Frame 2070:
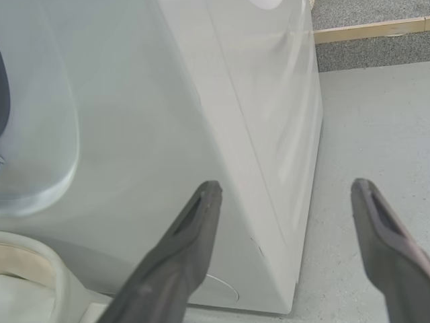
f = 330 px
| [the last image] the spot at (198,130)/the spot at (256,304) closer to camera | the spot at (198,130) |
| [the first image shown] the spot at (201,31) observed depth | 0.20m |
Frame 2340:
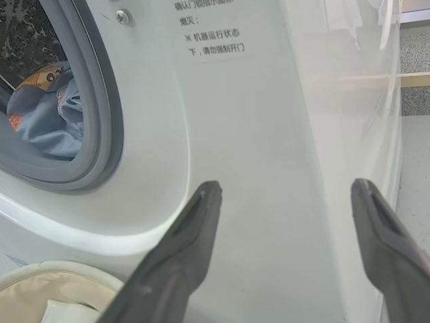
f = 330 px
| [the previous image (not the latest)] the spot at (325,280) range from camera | 0.45m |
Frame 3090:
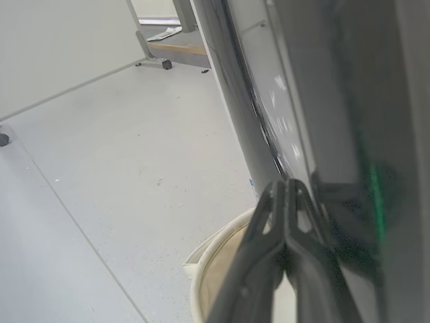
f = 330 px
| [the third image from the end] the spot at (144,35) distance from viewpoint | 0.18m |
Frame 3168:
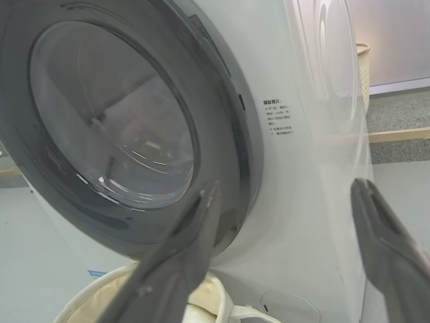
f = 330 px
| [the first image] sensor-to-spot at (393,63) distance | 0.70m |
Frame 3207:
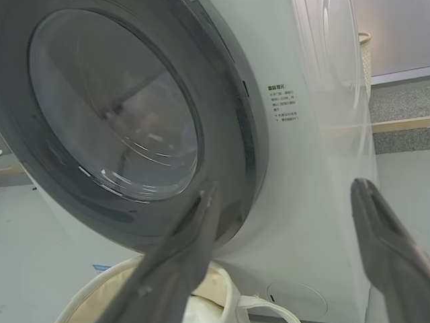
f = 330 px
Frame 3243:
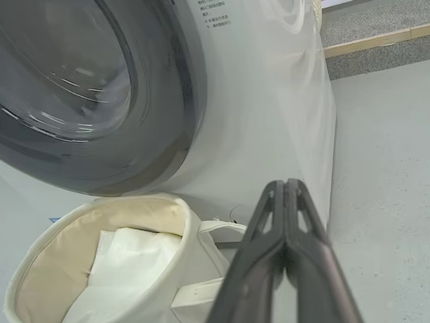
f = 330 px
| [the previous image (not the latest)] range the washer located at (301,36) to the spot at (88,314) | 0.56m |
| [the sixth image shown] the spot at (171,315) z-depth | 0.46m |
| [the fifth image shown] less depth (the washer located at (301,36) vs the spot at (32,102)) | the washer located at (301,36) |
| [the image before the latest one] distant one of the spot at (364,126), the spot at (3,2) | the spot at (364,126) |
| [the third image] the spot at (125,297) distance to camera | 0.72m |
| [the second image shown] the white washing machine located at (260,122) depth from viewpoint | 0.16m |
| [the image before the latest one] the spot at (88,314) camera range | 0.61m |
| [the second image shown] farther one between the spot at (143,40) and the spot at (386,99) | the spot at (386,99) |
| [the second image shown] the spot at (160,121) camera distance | 0.22m |
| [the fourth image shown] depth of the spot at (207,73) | 0.36m |
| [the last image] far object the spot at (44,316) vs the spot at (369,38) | the spot at (369,38) |
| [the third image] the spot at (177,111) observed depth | 1.40m |
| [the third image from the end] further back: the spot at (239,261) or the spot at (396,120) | the spot at (396,120) |
